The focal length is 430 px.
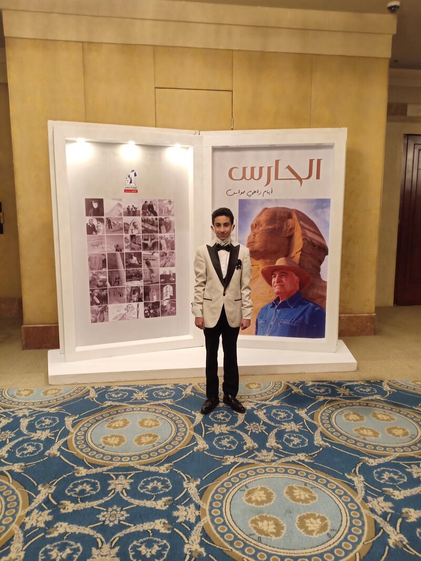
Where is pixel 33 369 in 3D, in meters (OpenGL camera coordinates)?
(-1.85, -0.93, -4.44)

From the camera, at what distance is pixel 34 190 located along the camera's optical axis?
4.83 m

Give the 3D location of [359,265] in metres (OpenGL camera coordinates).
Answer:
(1.94, 0.19, -5.52)

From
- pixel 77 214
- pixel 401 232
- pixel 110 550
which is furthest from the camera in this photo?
pixel 401 232

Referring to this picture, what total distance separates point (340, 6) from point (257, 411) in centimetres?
451

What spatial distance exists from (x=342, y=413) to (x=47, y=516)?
2278 mm

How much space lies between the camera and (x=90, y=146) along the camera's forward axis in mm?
4266

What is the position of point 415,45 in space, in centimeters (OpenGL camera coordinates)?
(277, 317, -574)

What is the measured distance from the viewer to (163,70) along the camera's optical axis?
4.85 meters

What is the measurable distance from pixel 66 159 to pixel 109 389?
2.25 m

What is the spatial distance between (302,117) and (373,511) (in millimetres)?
4291

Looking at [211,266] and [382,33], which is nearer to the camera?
[211,266]

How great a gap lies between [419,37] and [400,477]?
214 inches

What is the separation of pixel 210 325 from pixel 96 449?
3.96ft

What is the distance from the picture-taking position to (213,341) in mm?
3445

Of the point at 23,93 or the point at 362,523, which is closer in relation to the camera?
the point at 362,523

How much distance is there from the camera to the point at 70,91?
4734 millimetres

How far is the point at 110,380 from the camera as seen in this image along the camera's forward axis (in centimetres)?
411

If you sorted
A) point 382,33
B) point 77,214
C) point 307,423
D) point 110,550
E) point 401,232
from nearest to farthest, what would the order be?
point 110,550 → point 307,423 → point 77,214 → point 382,33 → point 401,232

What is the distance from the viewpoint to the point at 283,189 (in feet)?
15.0

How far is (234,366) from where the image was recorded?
3541mm

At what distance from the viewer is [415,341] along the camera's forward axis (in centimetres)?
543

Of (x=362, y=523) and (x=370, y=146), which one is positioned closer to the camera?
(x=362, y=523)
